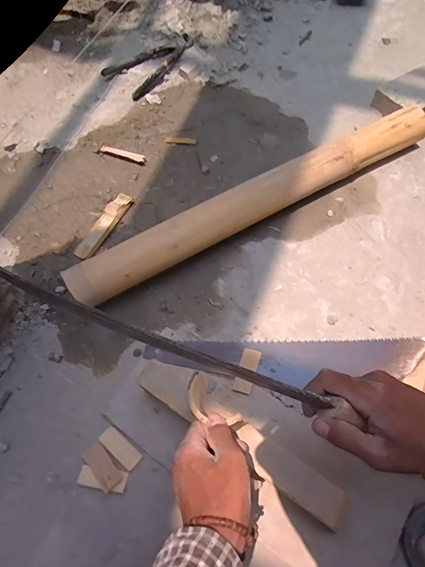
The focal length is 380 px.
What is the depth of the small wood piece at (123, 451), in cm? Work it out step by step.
Edge pixels: (103, 431), (136, 464)
Real span parallel to the image plane ≈ 6.2 cm
Span in pixels = √((136 − 103)² + (464 − 431)²) = 47 px
Depth = focal length × real span ÷ span in pixels = 380 × 6.2 ÷ 47 = 50.1 cm
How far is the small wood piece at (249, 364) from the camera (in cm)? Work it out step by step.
Edge pixels: (253, 349), (240, 393)
Real span parallel to the image plane ≈ 6.5 cm
Span in pixels = √((253 − 240)² + (393 − 349)²) = 46 px
Depth = focal length × real span ÷ span in pixels = 380 × 6.5 ÷ 46 = 53.7 cm
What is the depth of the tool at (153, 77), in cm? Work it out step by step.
Edge pixels: (104, 77), (195, 38)
Real span parallel to the image plane ≈ 22.1 cm
Span in pixels = √((195 − 104)² + (77 − 38)²) = 99 px
Depth = focal length × real span ÷ span in pixels = 380 × 22.1 ÷ 99 = 84.8 cm
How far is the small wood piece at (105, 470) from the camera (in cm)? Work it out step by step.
Edge pixels: (88, 448), (115, 486)
Real span parallel to the image plane ≈ 6.1 cm
Span in pixels = √((115 − 88)² + (486 − 448)²) = 47 px
Depth = focal length × real span ÷ span in pixels = 380 × 6.1 ÷ 47 = 49.3 cm
